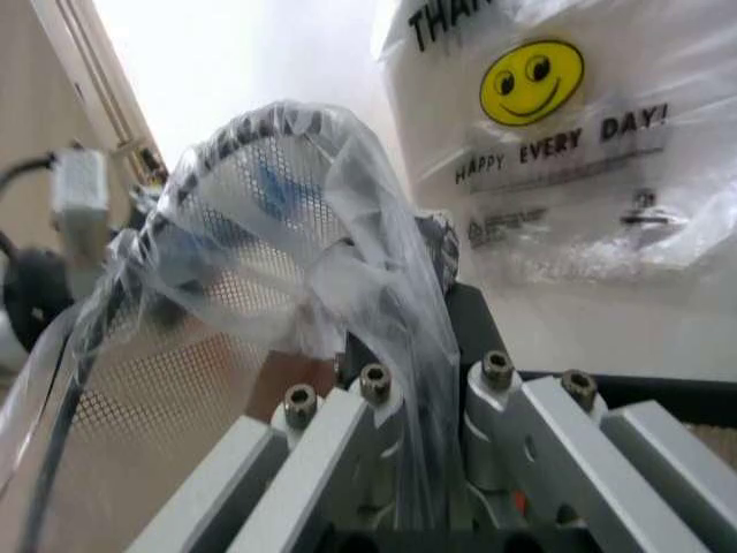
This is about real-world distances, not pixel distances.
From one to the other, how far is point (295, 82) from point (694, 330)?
587mm

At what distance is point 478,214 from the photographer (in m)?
0.485

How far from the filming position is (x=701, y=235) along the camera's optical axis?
1.068ft

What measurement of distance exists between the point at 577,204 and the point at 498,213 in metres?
0.091

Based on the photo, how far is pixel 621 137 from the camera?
35.4cm

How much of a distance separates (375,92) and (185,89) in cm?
41.7

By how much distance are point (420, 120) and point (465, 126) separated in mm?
63

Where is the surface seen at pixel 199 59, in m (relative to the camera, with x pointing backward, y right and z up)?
(-0.665, -0.295, 0.294)

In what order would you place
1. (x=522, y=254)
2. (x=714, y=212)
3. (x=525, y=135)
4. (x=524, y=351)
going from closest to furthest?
(x=714, y=212) < (x=525, y=135) < (x=522, y=254) < (x=524, y=351)

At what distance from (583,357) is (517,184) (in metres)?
0.226

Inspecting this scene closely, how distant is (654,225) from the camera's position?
358 mm

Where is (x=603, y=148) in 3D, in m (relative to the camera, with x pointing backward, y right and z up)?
(-0.366, 0.236, 0.097)

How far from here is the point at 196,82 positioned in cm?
69.5

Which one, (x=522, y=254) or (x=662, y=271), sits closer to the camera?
(x=662, y=271)

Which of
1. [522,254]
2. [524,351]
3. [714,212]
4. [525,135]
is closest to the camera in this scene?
[714,212]

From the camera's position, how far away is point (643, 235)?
1.208ft

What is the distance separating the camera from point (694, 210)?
1.080ft

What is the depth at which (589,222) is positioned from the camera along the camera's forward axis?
1.328ft

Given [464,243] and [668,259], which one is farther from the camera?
[464,243]

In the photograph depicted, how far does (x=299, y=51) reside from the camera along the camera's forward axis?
0.556 meters

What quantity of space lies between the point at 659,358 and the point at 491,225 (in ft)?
0.810

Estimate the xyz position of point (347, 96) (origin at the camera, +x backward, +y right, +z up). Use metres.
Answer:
(-0.549, -0.026, 0.201)

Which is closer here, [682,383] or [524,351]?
[682,383]
